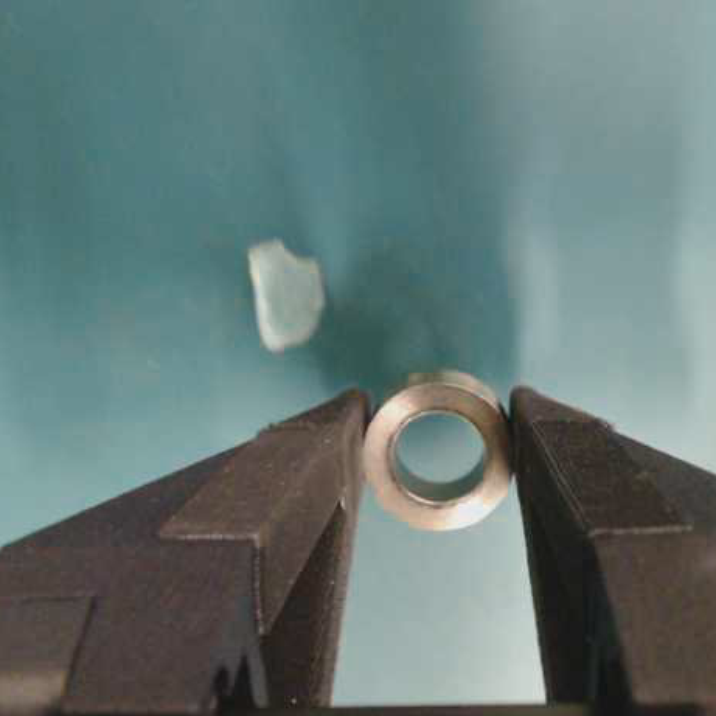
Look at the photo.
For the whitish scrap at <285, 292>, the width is 0.012 meters.
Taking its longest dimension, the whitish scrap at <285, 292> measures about 0.019 meters.
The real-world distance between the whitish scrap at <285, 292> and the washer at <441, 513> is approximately 0.048 meters.
